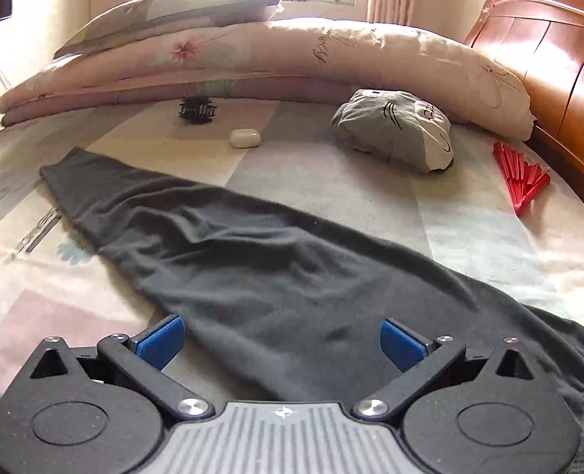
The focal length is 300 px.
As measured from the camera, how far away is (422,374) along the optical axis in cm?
6.7

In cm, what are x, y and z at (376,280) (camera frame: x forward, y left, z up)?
(25.4, -7.3, -3.7)

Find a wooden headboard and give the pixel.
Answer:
[559, 51]

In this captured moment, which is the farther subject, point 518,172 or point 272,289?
point 518,172

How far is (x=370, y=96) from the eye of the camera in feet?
1.461

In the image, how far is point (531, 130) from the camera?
1.900 ft

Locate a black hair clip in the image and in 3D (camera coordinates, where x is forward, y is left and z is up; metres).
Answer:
(197, 111), at (0.565, 0.191, 0.259)

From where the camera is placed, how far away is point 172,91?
2.320ft

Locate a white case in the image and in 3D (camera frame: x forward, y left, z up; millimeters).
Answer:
(245, 137), at (465, 73, 159)

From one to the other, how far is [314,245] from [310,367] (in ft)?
0.384

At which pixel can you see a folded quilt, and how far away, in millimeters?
(294, 59), 601 millimeters

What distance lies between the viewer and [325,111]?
64.1cm

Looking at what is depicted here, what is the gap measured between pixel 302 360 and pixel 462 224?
269mm

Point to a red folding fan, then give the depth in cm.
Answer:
[518,177], 43.1 cm

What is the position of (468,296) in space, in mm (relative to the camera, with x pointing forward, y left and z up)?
(241, -162, -52)

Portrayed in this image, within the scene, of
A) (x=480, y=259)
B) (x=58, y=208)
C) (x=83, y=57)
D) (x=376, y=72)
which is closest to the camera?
(x=480, y=259)

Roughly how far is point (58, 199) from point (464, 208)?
1.859 feet

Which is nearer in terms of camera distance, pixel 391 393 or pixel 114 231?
pixel 391 393

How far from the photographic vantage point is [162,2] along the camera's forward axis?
613 millimetres

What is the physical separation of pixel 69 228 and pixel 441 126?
1.900ft

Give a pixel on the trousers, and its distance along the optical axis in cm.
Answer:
(253,271), 26.0 cm

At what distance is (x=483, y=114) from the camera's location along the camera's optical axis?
0.592 meters

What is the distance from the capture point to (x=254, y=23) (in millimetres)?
621
